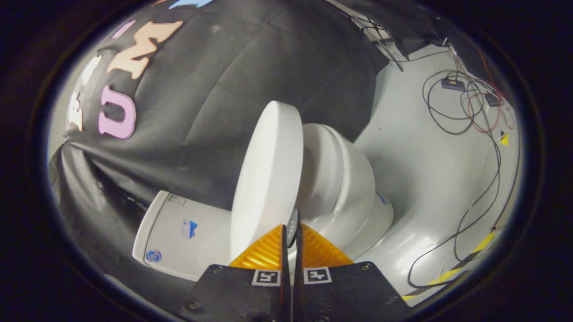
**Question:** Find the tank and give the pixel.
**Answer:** (181,235)

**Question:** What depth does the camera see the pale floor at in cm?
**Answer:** About 35.1 cm.

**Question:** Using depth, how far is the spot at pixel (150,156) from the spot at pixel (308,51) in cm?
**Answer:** About 90.6 cm.

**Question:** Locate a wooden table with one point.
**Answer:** Not in view.

